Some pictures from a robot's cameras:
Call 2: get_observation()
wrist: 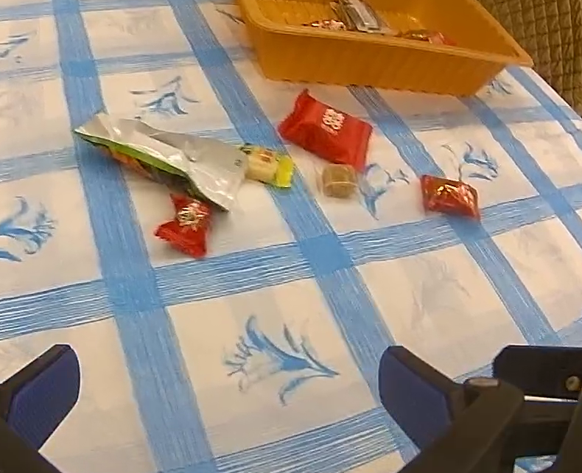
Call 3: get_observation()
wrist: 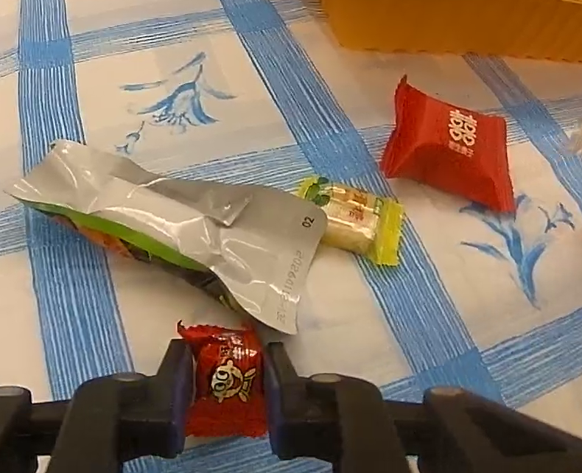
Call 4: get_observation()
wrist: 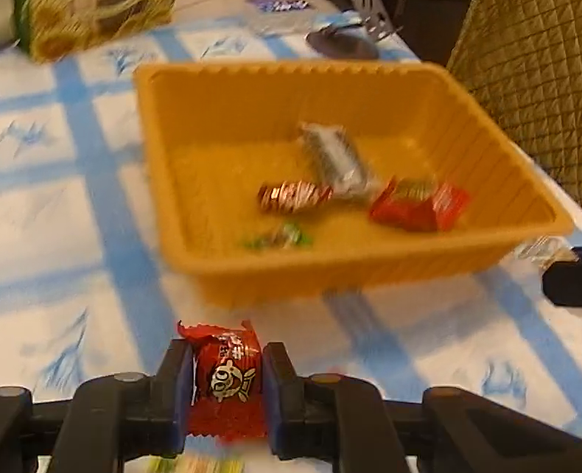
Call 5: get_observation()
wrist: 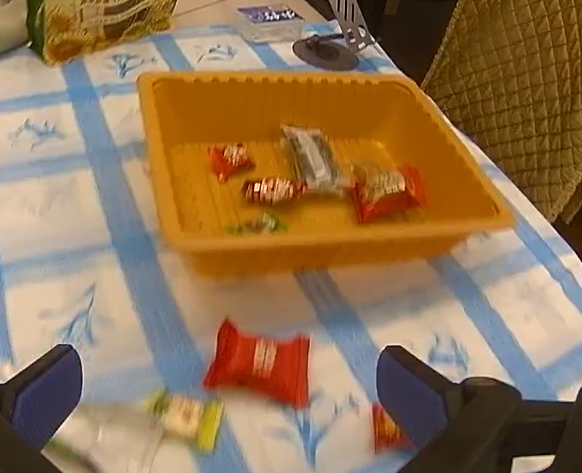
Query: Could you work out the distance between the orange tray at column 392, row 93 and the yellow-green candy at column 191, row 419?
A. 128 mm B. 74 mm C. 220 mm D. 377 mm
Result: D. 377 mm
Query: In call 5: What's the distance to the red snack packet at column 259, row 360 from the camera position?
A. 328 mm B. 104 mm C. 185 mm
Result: A. 328 mm
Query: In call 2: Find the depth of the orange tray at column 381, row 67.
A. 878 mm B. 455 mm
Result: B. 455 mm
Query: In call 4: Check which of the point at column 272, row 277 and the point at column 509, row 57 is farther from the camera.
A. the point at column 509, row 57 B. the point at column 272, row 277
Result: A. the point at column 509, row 57
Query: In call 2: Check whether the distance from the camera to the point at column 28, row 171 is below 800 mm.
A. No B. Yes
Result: B. Yes
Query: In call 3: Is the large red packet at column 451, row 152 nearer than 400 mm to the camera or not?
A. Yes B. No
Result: A. Yes
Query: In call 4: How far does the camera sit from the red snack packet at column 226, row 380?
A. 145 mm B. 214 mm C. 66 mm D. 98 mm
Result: A. 145 mm
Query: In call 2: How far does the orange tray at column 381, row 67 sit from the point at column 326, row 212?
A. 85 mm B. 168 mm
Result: B. 168 mm
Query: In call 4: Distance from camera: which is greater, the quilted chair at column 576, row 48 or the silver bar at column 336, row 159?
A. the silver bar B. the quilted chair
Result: B. the quilted chair
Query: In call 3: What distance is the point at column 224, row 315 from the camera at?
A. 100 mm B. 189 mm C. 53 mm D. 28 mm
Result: B. 189 mm
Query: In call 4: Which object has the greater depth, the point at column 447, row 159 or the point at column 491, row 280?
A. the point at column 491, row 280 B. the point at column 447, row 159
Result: B. the point at column 447, row 159
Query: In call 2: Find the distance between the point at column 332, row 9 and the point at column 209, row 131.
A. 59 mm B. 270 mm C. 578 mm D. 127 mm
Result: B. 270 mm
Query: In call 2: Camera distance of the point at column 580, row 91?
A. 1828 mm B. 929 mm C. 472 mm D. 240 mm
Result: B. 929 mm
